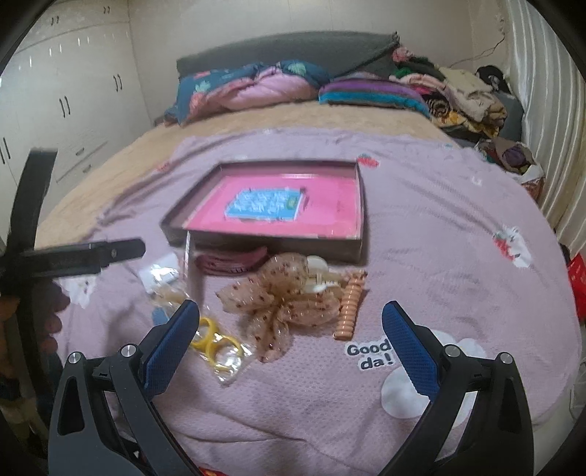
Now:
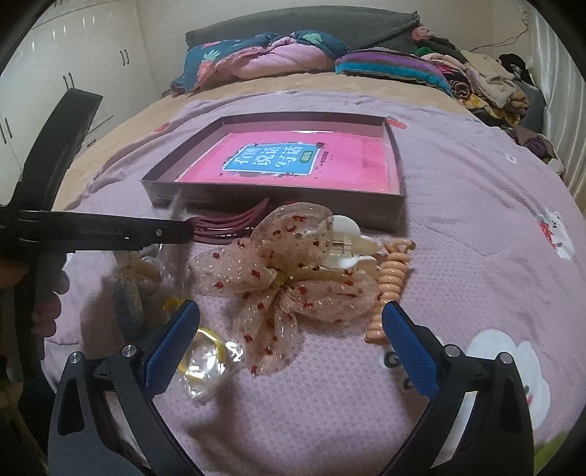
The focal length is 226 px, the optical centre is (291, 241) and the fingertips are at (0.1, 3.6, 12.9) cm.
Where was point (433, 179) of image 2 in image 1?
[395, 214]
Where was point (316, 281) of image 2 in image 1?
[299, 301]
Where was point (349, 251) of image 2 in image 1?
[320, 280]
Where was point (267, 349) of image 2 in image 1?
[269, 346]
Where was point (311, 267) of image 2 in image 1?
[295, 292]
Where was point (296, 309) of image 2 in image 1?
[286, 318]
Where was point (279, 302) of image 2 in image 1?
[276, 315]
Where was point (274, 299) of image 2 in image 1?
[273, 313]
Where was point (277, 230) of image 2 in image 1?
[273, 271]
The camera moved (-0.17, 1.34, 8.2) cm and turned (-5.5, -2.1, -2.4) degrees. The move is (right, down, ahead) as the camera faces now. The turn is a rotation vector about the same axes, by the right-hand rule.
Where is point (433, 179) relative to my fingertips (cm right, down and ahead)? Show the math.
In image 1: (395, 214)
Lens distortion: too large to triangulate
Depth by eye ~ 23.3 cm
Right of the camera ~ 17.7 cm
Down from the camera ~ -7.7 cm
From the fingertips = (right, down, depth) - fingertips = (17.7, -7.7, 23.3) - (0.1, 3.6, 12.9) = (17.6, -11.3, 10.4) cm
Would closing now pinch that exact spot? no
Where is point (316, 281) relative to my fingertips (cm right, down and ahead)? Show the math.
In image 1: (299, 301)
Lens distortion: small
Corrected for the turn = (299, 301) rotated by (5.5, 2.1, 2.4) degrees = (305, 279)
Parallax in x = 305 - 316 = -11 px
Pixels from centre = 305 - 291 = 14 px
Depth = (focal length * move right - pixels from centre * move ahead) / parallax = (226 * (-0.17) - 14 * 8.2) / (-11) = (-38.42 - 114.8) / (-11) = -153.22 / (-11) = 13.9 cm
Right of the camera = (x - centre x) * depth / focal length = (316 - 291) * 13.9 / 226 = 1.5 cm
Down from the camera = (y - centre y) * depth / focal length = (281 - 241) * 13.9 / 226 = 2.5 cm
From the fingertips = (right, down, depth) - fingertips = (1.5, 2.5, 13.9) - (0.1, 3.6, 12.9) = (1.4, -1.1, 1.0) cm
Would closing now pinch that exact spot? maybe
